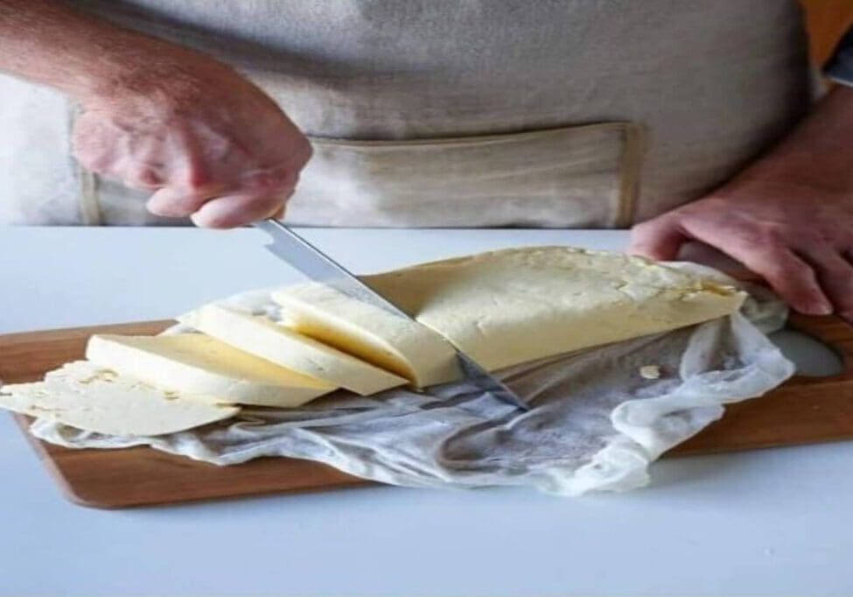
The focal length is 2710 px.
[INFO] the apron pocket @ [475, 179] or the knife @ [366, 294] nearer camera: the knife
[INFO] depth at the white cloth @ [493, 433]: 1.29 m
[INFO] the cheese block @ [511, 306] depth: 1.35 m
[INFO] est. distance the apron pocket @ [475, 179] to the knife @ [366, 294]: 0.22 m
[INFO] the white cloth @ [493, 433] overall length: 0.36 m
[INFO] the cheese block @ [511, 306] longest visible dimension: 0.23 m
